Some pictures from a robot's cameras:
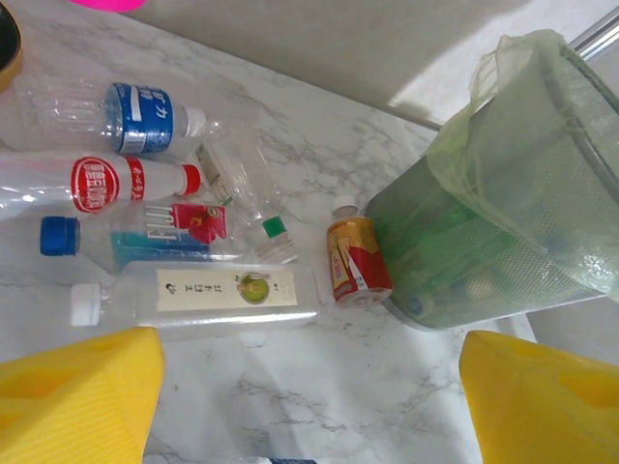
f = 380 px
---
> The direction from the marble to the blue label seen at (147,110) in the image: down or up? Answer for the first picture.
up
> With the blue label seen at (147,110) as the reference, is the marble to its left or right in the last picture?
right
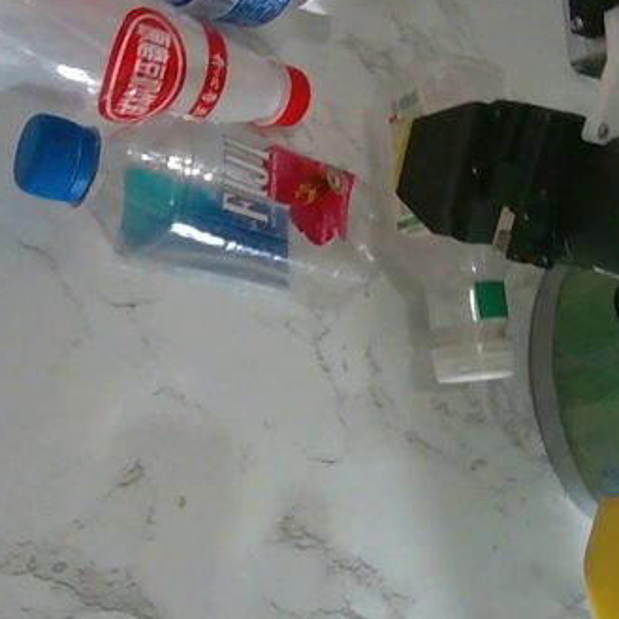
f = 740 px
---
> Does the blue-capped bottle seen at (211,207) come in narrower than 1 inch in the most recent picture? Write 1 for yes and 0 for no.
0
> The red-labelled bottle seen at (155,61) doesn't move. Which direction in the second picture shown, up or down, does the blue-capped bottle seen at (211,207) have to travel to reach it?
up
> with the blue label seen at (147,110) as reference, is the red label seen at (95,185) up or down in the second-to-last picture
down
